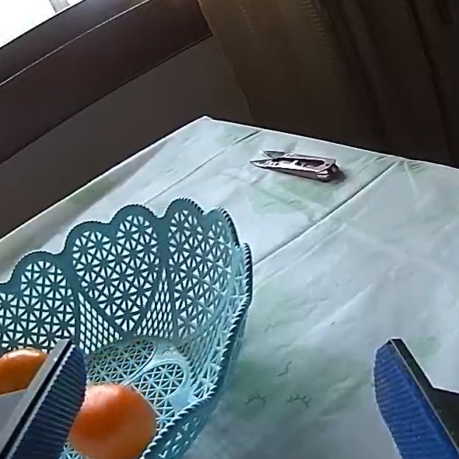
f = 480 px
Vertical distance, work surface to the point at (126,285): 1.9cm
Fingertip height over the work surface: 6.8cm
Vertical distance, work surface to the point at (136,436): 2.2cm
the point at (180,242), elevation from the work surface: 3.6cm
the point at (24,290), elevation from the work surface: 4.2cm
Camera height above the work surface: 15.6cm
